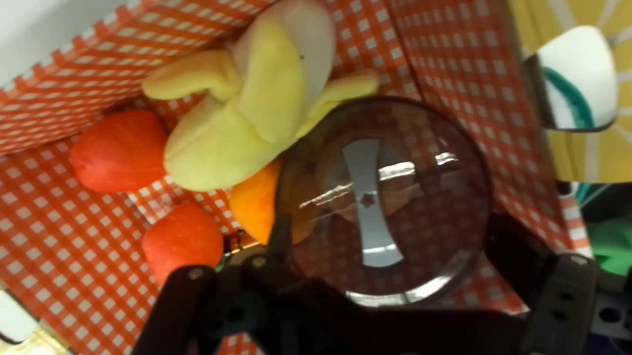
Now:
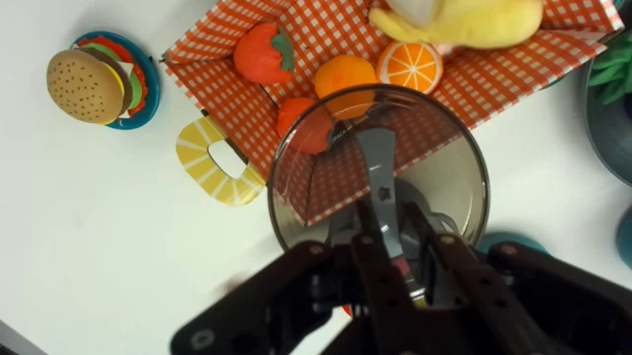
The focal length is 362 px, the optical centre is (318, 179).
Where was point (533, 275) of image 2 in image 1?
on the gripper
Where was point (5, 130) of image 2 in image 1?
out of view
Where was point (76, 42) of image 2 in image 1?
out of view
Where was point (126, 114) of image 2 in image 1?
out of view
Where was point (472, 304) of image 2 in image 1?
on the gripper
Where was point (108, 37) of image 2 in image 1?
out of view
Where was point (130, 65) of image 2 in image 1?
out of view
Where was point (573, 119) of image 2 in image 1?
hidden
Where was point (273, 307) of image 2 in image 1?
on the gripper
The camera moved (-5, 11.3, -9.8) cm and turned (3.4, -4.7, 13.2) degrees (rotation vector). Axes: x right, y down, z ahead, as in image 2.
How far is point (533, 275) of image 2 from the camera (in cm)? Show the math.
Match in image 1: it moves with the camera, so can't triangulate
Estimated depth ≈ 10.9 cm
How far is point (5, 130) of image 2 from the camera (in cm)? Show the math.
Match in image 1: out of view, so can't triangulate
Estimated depth ≈ 40.8 cm
